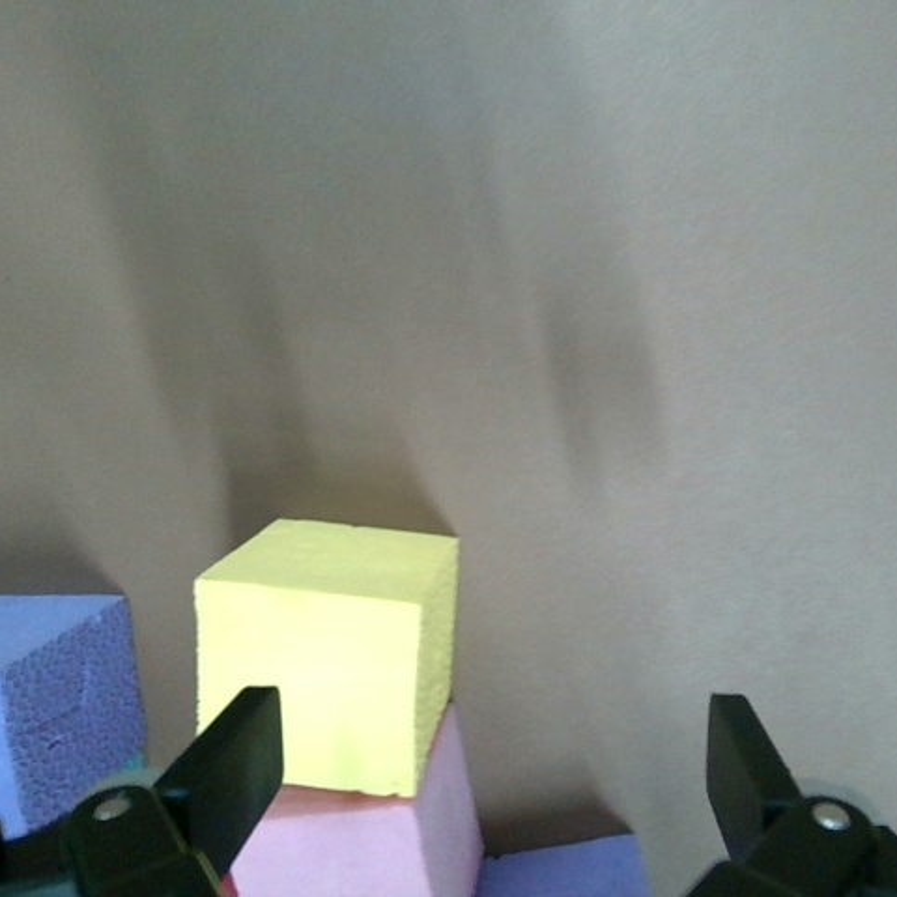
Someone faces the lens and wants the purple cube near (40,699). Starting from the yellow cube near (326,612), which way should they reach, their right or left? right
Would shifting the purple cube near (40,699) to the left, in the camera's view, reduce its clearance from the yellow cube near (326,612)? no
